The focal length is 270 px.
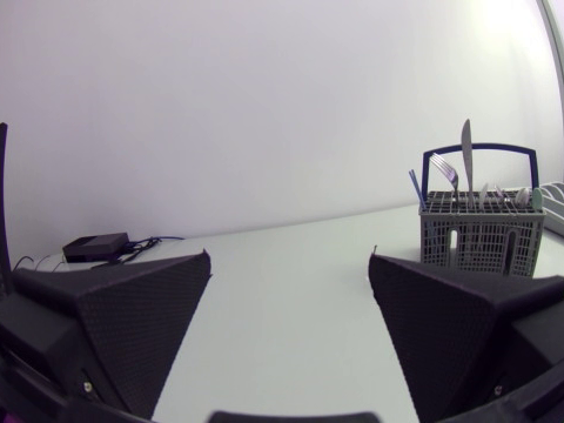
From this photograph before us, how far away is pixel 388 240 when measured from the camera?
1.910 ft

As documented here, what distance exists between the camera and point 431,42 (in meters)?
0.674

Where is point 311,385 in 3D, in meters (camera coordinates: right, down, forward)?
(0.030, 0.194, 0.248)

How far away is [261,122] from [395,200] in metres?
0.491

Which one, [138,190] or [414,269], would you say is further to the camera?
[138,190]

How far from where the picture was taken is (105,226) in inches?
32.24

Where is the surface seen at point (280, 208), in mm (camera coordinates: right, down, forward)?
(-5, -9, 814)

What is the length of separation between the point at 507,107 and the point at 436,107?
1.294 feet

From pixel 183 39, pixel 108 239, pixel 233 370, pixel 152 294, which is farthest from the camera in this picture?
pixel 108 239

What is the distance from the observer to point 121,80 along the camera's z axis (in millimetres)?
694

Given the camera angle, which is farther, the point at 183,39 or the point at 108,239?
the point at 108,239

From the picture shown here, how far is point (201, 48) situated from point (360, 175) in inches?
25.06

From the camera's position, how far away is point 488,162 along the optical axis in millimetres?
785

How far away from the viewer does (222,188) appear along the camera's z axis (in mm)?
795

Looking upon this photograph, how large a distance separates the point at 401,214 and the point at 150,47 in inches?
37.49

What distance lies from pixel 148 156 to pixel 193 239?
0.985 ft

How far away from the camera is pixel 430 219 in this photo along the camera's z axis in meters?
0.353

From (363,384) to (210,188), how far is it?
68.7cm

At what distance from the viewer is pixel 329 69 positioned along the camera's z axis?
0.707 meters

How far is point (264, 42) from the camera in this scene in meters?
0.682

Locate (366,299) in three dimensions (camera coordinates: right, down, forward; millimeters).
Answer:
(130, 140, 389)

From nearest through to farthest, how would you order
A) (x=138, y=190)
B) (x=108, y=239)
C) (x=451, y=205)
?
(x=451, y=205)
(x=108, y=239)
(x=138, y=190)

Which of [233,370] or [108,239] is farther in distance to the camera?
[108,239]
